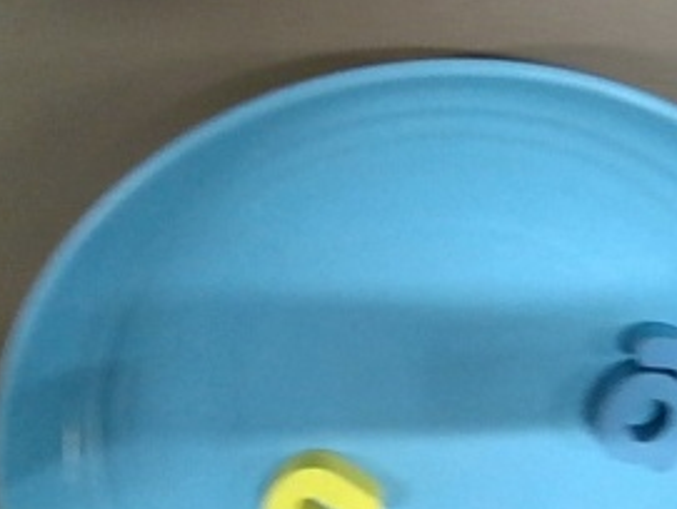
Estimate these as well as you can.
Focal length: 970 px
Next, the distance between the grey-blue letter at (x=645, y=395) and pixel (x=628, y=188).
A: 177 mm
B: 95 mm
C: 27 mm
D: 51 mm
D
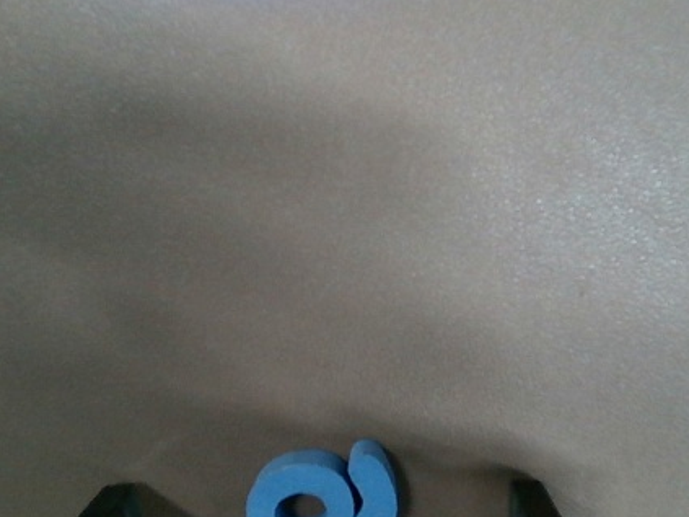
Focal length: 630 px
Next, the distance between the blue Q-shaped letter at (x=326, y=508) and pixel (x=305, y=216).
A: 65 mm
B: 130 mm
A
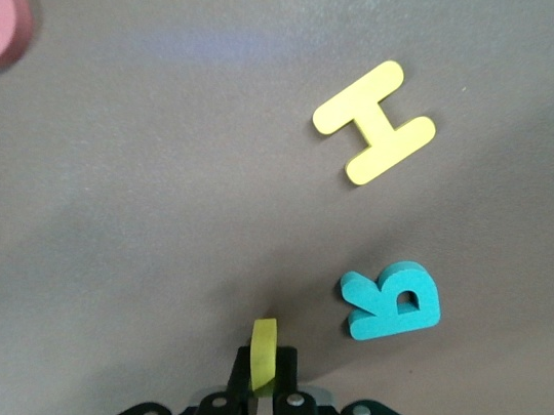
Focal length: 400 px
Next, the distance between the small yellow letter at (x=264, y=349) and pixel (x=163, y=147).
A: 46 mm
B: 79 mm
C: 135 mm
B
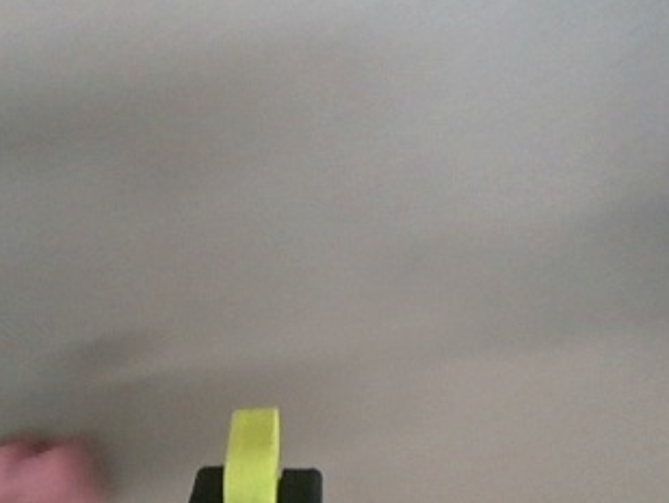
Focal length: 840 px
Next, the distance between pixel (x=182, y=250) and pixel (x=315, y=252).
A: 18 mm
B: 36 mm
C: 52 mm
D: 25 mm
B
